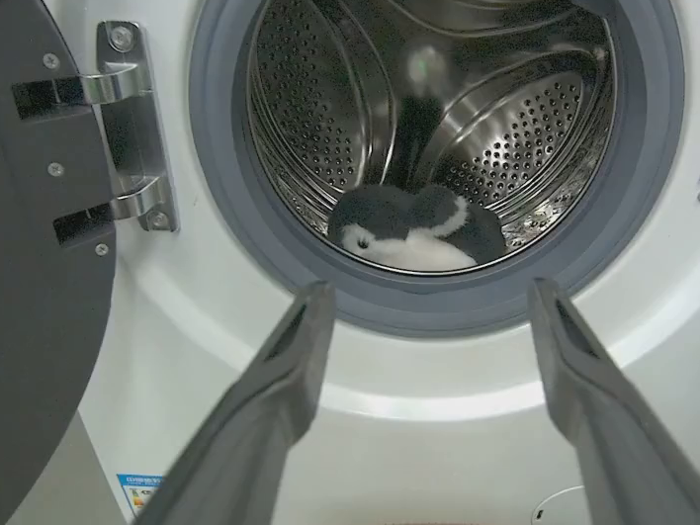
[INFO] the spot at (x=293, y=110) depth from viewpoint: 431 millimetres
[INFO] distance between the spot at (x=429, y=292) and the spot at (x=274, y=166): 176 millimetres
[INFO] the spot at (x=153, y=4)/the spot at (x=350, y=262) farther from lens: The spot at (x=350, y=262)
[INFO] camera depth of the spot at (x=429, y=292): 449 millimetres
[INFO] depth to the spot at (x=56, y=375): 338 millimetres
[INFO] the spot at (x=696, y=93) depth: 292 millimetres
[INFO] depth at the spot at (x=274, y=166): 436 millimetres
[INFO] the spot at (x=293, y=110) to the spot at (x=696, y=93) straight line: 314 millimetres
